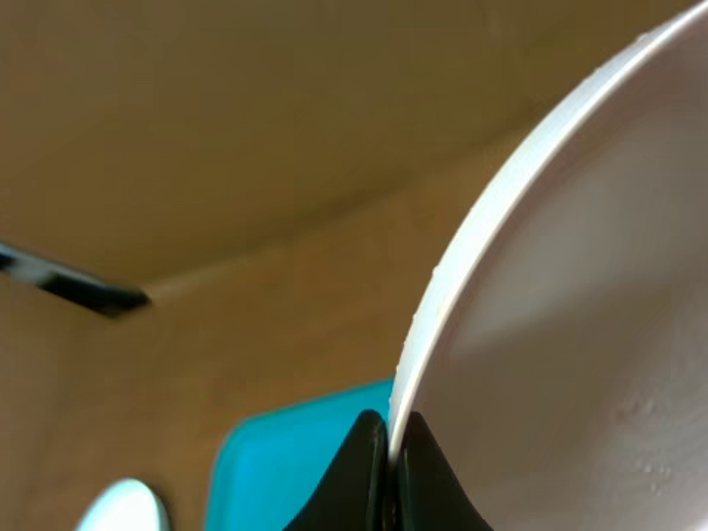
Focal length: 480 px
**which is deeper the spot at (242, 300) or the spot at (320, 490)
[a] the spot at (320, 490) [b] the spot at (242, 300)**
b

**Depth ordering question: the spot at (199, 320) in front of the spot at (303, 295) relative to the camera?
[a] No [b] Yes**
a

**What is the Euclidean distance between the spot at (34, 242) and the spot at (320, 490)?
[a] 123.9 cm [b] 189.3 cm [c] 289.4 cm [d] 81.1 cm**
d

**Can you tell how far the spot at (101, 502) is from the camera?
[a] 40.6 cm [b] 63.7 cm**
b

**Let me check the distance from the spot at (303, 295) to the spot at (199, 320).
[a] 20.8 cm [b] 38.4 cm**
a

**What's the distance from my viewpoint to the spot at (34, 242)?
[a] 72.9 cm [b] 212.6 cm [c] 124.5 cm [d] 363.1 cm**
a

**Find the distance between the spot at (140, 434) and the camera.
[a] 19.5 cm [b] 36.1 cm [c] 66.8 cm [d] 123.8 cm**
c

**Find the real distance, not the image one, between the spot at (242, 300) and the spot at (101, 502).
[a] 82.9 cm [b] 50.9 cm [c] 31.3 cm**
c

